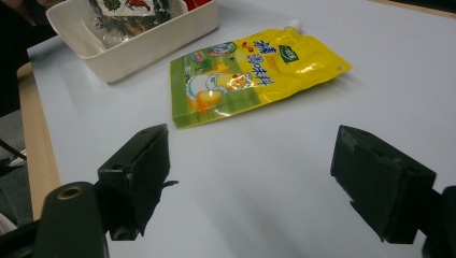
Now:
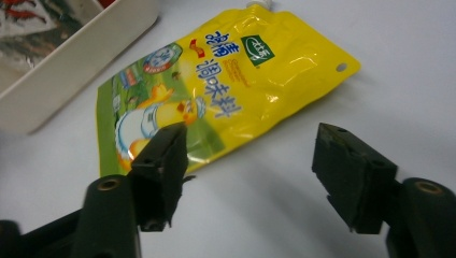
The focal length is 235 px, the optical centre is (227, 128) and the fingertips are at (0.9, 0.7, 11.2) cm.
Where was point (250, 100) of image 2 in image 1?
[280, 79]
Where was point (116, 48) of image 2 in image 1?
[186, 40]
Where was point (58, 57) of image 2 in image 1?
[148, 35]
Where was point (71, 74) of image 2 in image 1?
[153, 49]
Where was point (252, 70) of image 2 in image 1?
[283, 65]
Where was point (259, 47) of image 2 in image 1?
[289, 53]
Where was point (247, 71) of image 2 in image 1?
[280, 65]
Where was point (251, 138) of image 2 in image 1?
[279, 98]
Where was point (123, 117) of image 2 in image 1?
[192, 78]
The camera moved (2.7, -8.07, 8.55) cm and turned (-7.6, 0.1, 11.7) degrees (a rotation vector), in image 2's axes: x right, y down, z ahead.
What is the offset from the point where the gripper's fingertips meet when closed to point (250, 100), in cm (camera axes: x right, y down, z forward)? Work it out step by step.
Same point in image 1: (280, 79)
Lens distortion: small
Corrected for the turn = (280, 79) rotated by (7.6, -0.1, -11.7) degrees = (267, 35)
Shift in y = 35 - 100 = -65 px
Pixels from centre = 35 - 128 = -93 px
Depth = (focal length × move down - pixels from centre × move ahead) / shift = (235 × (-8.07) - (-93) × 8.55) / (-65) = (-1896.45 - (-795.15)) / (-65) = -1101.3 / (-65) = 16.9 cm
Right of the camera = (x - centre x) × depth / focal length = (250 - 227) × 16.9 / 235 = 1.7 cm
Down from the camera = (y - centre y) × depth / focal length = (100 - 128) × 16.9 / 235 = -2.0 cm
Offset = (right, down, depth) - fingertips = (1.7, -2.0, 16.9) - (0.9, 0.7, 11.2) = (0.8, -2.7, 5.7) cm
Between the fingers? no
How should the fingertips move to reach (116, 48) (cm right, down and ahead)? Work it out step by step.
Same point in image 1: (186, 40)
Lens distortion: small
Corrected for the turn = (186, 40) rotated by (7.6, -0.1, -11.7) degrees = (162, 14)
Shift in x = 162 - 116 = 46 px
Pixels from centre = 162 - 227 = -65 px
Depth = (focal length × move right - pixels from centre × move ahead) / shift = (235 × 2.7 - (-65) × 8.55) / 46 = (634.5 - (-555.75)) / 46 = 1190.25 / 46 = 25.9 cm
Right of the camera ≈ -12.4 cm
Down from the camera ≈ -8.9 cm
Offset = (right, down, depth) - fingertips = (-12.4, -8.9, 25.9) - (0.9, 0.7, 11.2) = (-13.3, -9.6, 14.7) cm
Between the fingers? no
